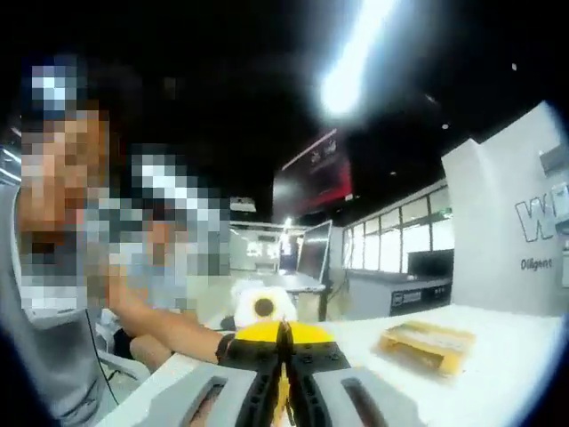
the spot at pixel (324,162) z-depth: 66.6 centimeters.
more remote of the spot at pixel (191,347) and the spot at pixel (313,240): The spot at pixel (313,240).
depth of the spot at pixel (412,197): 323.4 centimeters.
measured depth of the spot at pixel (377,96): 144.2 centimeters.
